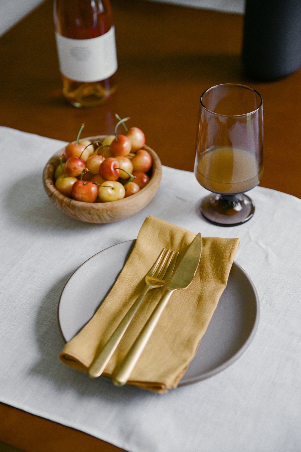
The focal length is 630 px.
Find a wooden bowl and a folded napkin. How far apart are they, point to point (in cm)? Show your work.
Wooden bowl: at (101, 208), depth ≈ 74.9 cm
Folded napkin: at (172, 318), depth ≈ 64.9 cm
Difference in the image plane ≈ 14.2 cm
Depth difference = 74.9 - 64.9 = 10.0 cm
Total distance = √(difference in the image plane² + depth difference²) = √(14.2² + 10.0²) = 17.4 cm
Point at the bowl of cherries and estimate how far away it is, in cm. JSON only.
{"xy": [103, 176], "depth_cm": 77.8}
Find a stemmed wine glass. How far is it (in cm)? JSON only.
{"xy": [229, 151], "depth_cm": 72.5}
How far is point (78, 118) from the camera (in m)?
1.010
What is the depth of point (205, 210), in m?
0.805
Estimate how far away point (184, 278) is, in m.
0.674
